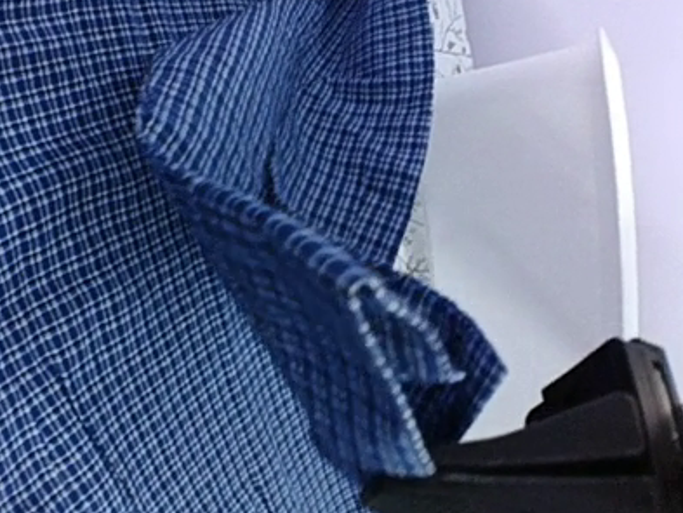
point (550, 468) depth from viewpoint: 0.143 m
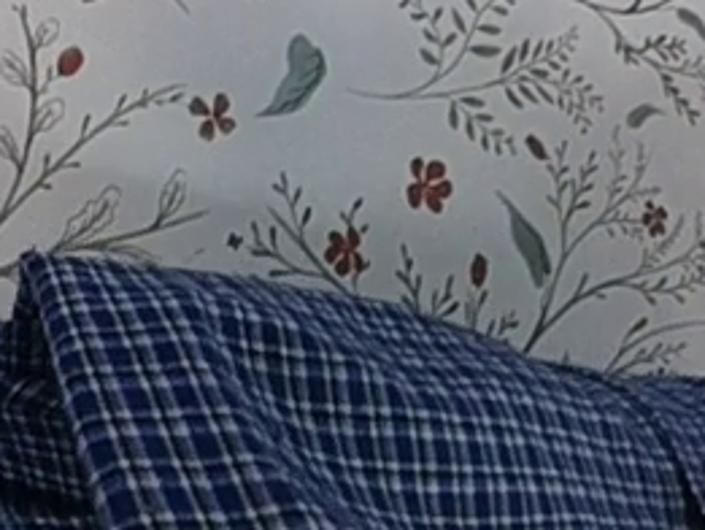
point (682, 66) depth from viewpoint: 0.344 m
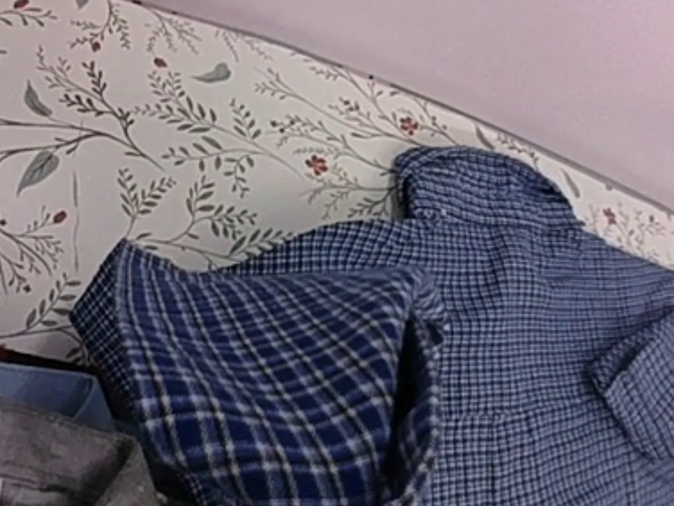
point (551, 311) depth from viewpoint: 0.459 m
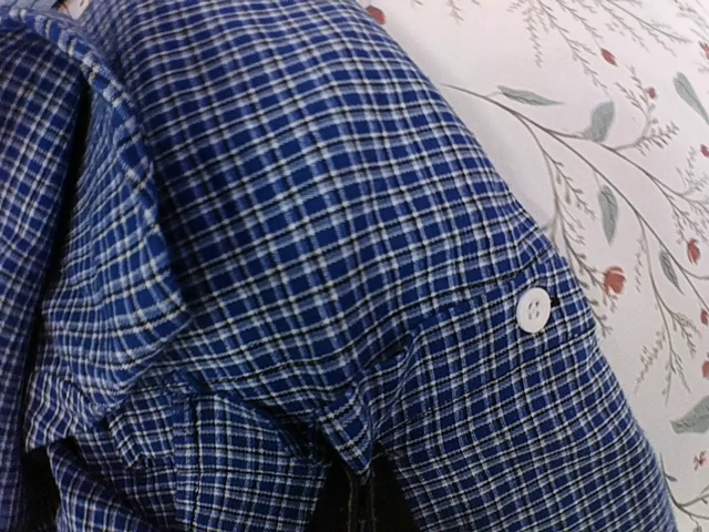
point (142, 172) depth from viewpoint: 0.074 m
